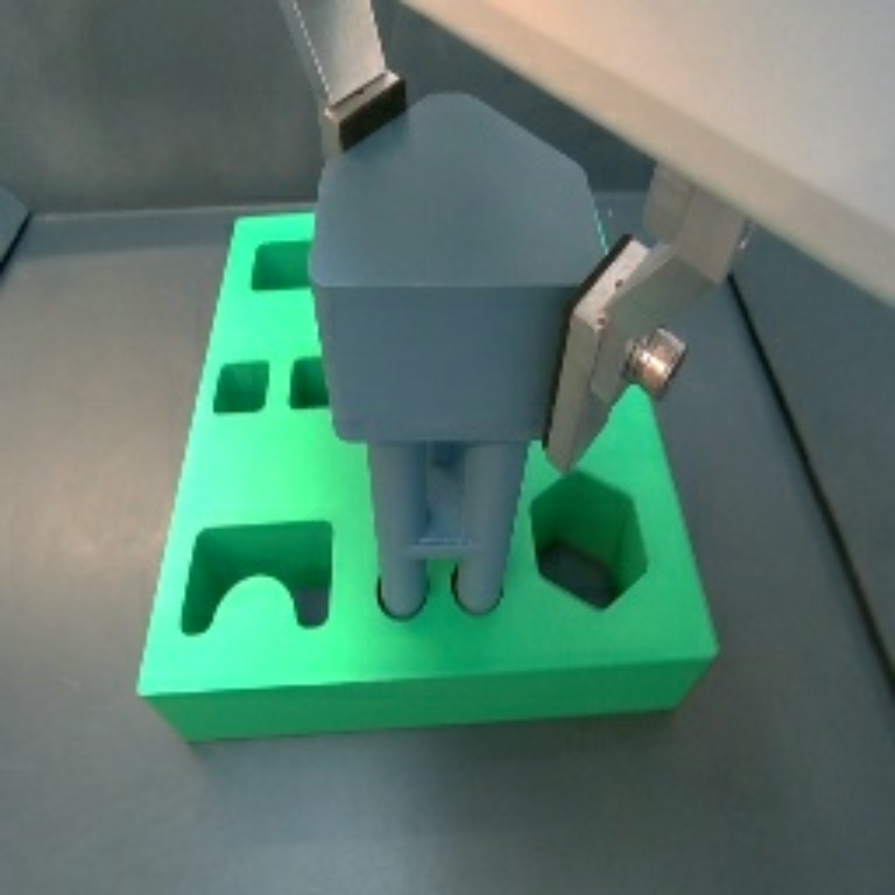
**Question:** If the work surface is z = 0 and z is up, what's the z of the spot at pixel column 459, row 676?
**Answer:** It's 4.9 centimeters up.

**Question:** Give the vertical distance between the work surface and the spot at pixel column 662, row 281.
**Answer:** Its height is 19.7 centimeters.

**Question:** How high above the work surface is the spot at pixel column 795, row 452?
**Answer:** Its height is 0.0 centimeters.

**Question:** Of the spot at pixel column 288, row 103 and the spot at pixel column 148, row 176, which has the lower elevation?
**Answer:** It's the spot at pixel column 148, row 176.

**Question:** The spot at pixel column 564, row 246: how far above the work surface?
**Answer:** Its height is 17.9 centimeters.

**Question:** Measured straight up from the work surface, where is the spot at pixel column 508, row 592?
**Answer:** Its height is 4.9 centimeters.

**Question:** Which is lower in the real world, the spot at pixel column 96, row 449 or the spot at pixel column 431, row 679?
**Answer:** The spot at pixel column 96, row 449 is lower.

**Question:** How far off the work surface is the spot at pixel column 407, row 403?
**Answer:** It's 14.8 centimeters up.

